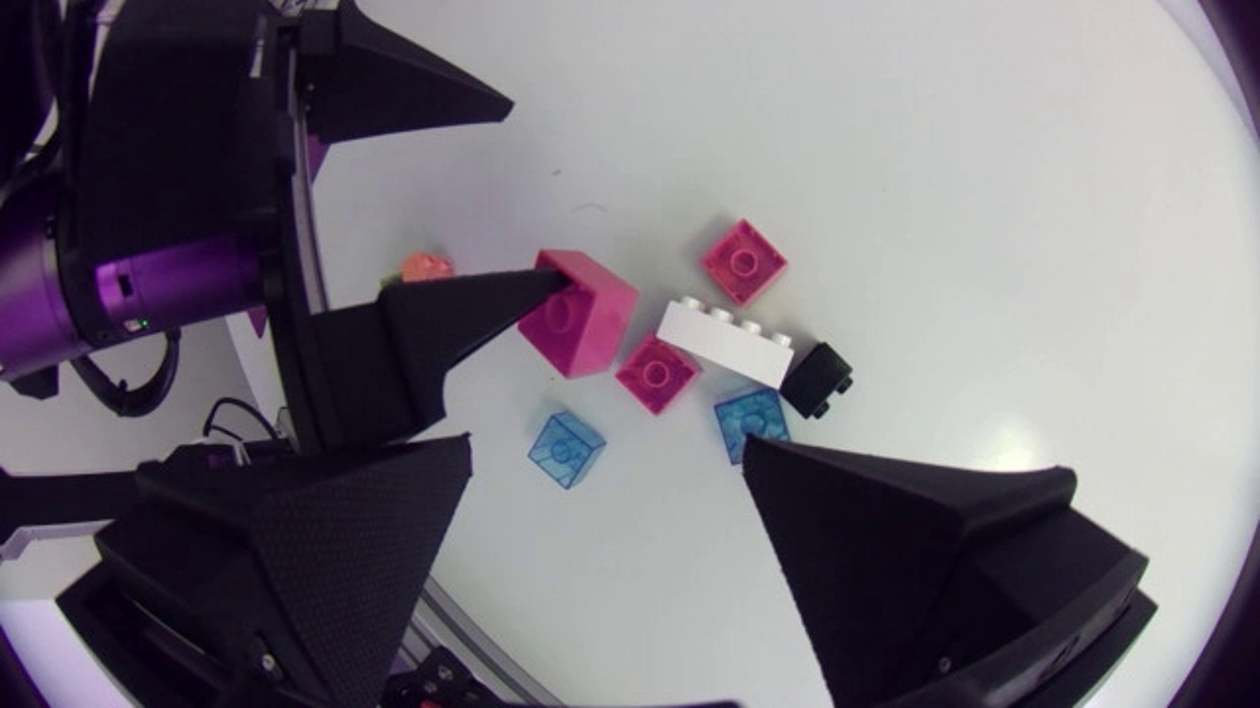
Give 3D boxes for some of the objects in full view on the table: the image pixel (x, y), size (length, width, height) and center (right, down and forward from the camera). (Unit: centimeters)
- pink block: [745, 264]; [3.2, 3.1, 2.3]; [5.8, -4.4, 21.5] cm
- translucent blue toy brick: [566, 449]; [3.5, 3.3, 2.3]; [-3.2, 5.3, 25.1] cm

